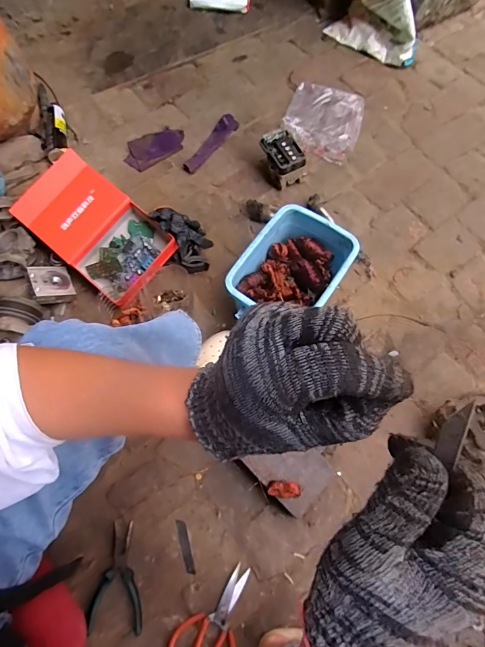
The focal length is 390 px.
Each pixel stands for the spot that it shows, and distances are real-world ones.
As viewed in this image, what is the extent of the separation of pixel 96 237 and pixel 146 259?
0.131m

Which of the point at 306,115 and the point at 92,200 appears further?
the point at 306,115

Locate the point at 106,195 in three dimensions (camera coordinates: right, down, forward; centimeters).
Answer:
(-31.9, -29.9, 90.3)

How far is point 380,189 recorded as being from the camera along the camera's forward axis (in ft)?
3.432

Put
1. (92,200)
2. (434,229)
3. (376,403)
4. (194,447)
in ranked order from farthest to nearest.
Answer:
(434,229), (92,200), (194,447), (376,403)

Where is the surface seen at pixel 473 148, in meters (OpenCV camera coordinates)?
(0.634, -0.478, 1.100)

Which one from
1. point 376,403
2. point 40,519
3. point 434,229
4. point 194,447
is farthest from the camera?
point 434,229

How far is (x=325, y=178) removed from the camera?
1.064 metres

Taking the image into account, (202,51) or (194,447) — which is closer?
(194,447)

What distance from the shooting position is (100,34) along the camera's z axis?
127.5 centimetres

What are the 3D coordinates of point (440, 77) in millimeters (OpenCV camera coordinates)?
(592, -735, 1206)

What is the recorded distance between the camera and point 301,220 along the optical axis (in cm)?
85.1

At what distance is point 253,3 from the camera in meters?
1.270

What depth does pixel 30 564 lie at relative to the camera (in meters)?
0.446

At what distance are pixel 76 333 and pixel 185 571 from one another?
56.8 cm

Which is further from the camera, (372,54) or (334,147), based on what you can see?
(372,54)

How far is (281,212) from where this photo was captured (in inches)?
33.24

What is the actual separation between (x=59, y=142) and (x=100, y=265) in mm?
467

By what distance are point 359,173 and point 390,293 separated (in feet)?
1.172

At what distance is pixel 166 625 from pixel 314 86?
4.494ft

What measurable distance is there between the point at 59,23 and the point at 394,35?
104.9 centimetres

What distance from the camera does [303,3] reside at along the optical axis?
128.3 centimetres

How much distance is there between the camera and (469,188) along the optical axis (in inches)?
41.34
